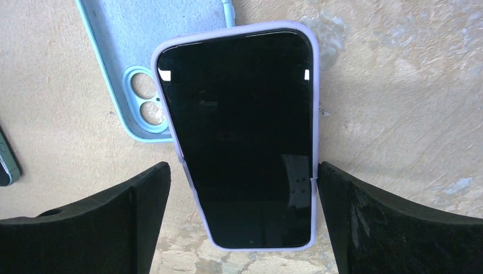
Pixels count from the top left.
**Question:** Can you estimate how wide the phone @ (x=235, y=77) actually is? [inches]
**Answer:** 2.9

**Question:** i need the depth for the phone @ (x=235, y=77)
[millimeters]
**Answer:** 112

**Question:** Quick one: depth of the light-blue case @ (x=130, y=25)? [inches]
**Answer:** 5.1

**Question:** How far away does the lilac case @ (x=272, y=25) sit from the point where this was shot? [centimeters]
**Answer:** 10.0

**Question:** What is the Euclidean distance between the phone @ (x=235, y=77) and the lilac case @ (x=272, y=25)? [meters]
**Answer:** 0.026

